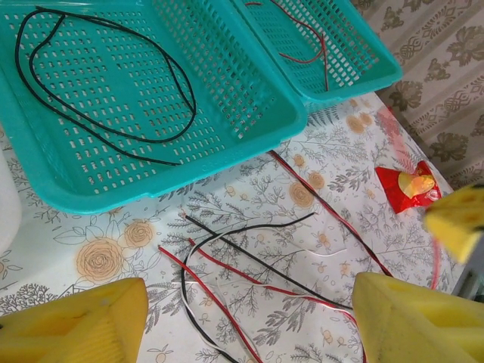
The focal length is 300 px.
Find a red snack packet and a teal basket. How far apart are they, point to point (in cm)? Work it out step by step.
Red snack packet: pixel (407, 190), depth ≈ 47.2 cm
Teal basket: pixel (101, 69), depth ≈ 35.9 cm
Gap in the image plane ≈ 46.3 cm
Depth gap = 47.2 - 35.9 = 11.3 cm
Total distance = sqrt(gap in the image plane^2 + depth gap^2) = sqrt(46.3^2 + 11.3^2) = 47.7 cm
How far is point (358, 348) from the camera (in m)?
0.34
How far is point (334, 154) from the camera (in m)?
0.48
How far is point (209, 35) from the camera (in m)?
0.38
